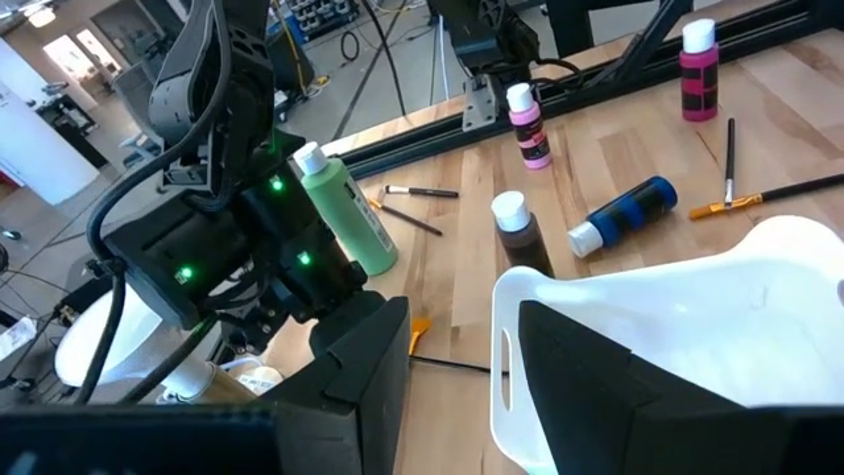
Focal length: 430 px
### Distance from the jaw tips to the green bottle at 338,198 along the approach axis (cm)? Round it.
32

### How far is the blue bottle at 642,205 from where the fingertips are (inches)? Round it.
13

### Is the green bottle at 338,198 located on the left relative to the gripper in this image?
Yes.

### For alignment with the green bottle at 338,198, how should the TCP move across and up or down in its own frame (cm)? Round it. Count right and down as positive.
[-10, 5]

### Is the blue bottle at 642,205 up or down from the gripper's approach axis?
down

